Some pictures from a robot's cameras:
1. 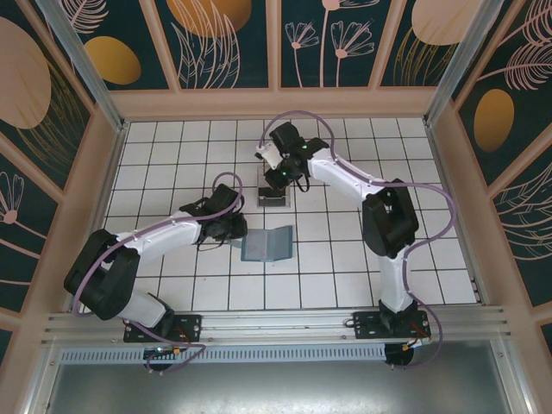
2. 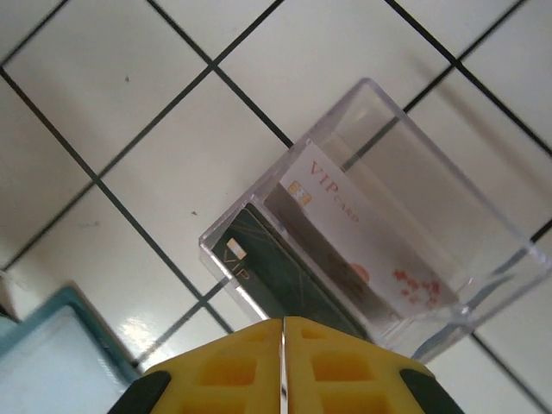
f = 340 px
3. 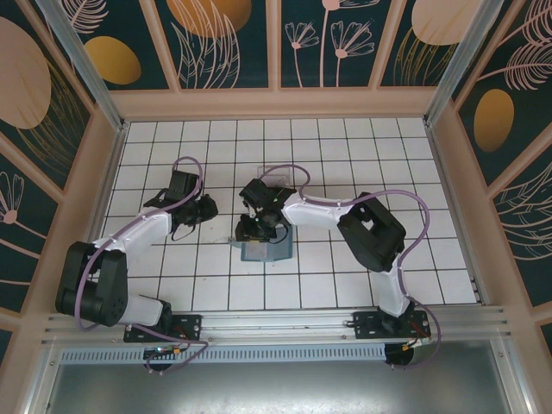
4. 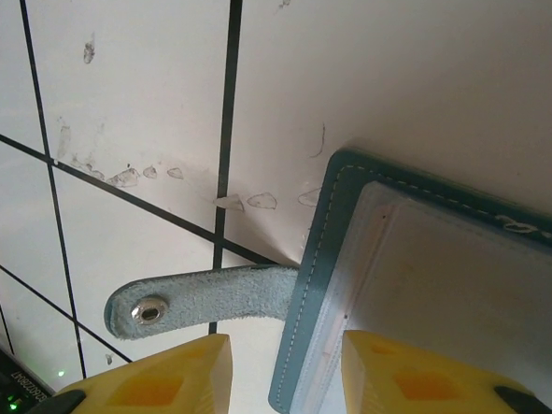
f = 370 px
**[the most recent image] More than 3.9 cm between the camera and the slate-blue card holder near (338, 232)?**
Yes

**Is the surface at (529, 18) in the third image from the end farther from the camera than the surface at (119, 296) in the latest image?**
Yes

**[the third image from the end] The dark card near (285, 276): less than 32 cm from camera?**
Yes

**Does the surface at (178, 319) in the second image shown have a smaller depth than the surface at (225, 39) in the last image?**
No

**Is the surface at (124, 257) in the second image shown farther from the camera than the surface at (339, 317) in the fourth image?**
Yes

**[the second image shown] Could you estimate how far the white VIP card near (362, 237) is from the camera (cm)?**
14.4 cm

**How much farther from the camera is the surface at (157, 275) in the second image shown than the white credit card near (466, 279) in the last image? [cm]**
12.2 cm

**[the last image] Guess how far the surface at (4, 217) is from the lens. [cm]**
21.7 cm

